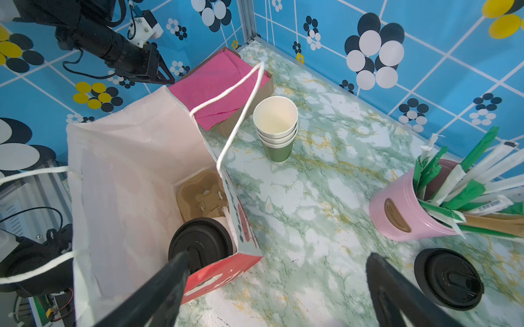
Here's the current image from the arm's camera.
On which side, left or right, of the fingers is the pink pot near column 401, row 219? Should be right.
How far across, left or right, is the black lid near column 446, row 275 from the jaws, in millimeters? 299 millimetres right, more or less.
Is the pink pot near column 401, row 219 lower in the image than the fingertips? No.
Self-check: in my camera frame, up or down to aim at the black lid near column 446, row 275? Go down.
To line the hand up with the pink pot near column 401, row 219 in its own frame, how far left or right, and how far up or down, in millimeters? The gripper should go 213 millimetres right and 132 millimetres down.
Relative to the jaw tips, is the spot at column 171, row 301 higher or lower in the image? In the image, the spot at column 171, row 301 appears lower than the jaw tips.
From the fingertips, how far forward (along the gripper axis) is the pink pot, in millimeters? Approx. 171 millimetres.
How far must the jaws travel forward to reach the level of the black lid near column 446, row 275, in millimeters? The black lid near column 446, row 275 is 139 millimetres ahead.
